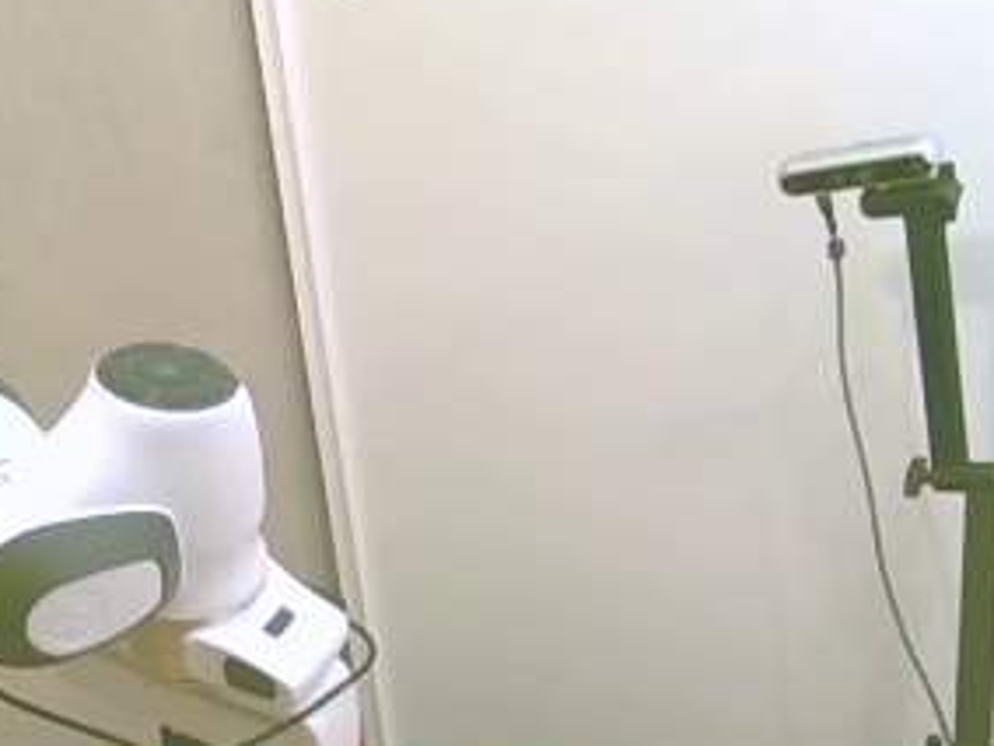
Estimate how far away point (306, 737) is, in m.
0.762
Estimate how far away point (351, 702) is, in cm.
77.6
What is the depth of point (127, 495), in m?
0.648
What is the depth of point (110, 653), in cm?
81.2
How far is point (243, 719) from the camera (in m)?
0.787
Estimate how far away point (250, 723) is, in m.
0.785
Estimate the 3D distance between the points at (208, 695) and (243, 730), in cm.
2.9
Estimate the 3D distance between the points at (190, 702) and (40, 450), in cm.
20.9
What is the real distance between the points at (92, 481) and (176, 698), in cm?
20.3
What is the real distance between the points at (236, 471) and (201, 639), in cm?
10.2
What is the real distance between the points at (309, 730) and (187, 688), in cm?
8.8
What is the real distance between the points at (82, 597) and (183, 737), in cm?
21.8
